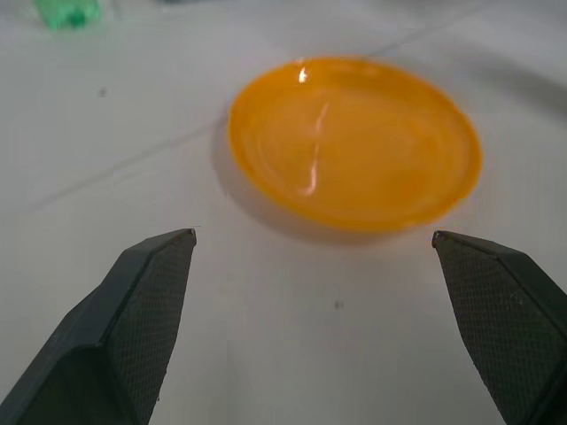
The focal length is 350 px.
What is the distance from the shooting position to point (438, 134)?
308 millimetres

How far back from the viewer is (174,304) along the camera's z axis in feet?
0.275

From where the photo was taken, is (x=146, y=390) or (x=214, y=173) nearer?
(x=146, y=390)

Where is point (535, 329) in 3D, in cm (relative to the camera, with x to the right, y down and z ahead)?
(4.6, 2.1, 6.3)

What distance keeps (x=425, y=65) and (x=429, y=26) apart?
10.8 centimetres

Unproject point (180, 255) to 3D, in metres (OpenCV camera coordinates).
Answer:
(-0.027, 0.011, 0.090)

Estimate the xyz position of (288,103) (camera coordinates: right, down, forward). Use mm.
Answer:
(5, -103, 324)

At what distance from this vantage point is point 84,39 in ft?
1.312

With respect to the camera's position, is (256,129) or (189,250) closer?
(189,250)

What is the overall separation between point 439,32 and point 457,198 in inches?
12.64

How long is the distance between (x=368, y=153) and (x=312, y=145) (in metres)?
0.049

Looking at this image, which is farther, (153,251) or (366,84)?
(366,84)

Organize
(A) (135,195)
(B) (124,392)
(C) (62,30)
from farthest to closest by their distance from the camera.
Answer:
(C) (62,30) → (A) (135,195) → (B) (124,392)

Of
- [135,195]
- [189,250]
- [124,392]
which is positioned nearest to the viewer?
[124,392]

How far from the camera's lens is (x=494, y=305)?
0.242 feet

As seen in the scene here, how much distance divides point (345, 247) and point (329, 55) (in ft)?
0.871

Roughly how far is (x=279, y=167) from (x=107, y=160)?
0.459 ft

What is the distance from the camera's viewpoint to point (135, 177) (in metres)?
0.272

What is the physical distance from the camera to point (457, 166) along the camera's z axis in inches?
10.97

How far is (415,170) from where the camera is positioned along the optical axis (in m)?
0.284

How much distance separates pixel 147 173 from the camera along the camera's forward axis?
0.906ft

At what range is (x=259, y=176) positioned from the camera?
25.6cm

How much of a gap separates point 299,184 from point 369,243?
69mm
